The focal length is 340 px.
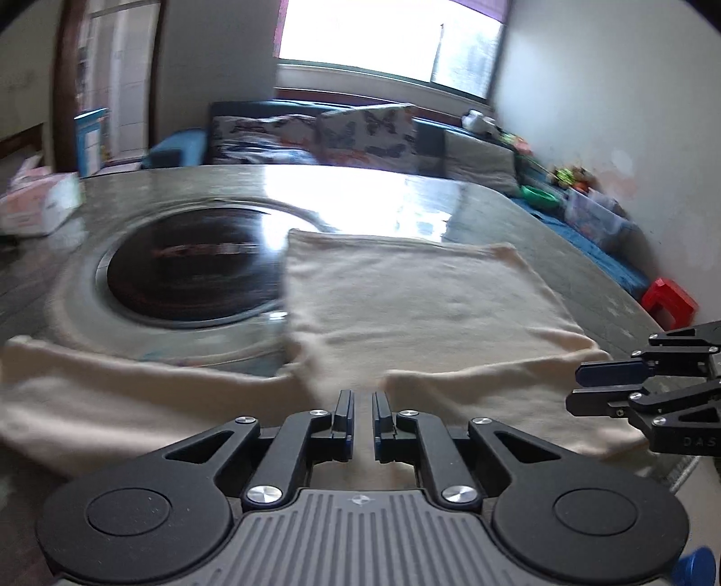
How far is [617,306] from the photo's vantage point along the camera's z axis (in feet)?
1.225

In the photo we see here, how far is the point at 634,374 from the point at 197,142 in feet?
5.277

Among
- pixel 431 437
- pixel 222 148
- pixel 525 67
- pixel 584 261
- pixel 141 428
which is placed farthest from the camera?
pixel 525 67

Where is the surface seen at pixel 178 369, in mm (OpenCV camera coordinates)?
(-109, 31, 175)

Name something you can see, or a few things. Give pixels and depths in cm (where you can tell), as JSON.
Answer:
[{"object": "red stool", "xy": [668, 300]}, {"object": "grey round table", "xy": [538, 242], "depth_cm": 48.4}, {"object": "dark round hob", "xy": [193, 271], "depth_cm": 27.9}, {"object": "cream garment", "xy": [418, 293], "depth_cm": 29.6}]

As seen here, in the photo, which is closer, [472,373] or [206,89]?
[472,373]

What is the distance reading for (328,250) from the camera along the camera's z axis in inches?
12.89

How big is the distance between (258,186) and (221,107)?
1665mm

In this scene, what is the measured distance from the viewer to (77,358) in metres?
0.158

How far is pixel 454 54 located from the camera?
2.287 meters

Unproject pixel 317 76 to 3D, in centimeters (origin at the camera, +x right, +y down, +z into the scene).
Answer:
(-36.3, -191.6, 214.0)

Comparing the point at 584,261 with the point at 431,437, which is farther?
the point at 584,261

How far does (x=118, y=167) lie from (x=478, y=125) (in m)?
3.353

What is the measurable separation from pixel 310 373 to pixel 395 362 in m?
0.061

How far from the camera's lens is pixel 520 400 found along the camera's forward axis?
207 millimetres

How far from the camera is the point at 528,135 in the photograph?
239.1 cm

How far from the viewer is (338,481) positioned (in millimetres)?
138

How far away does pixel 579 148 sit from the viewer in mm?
1902
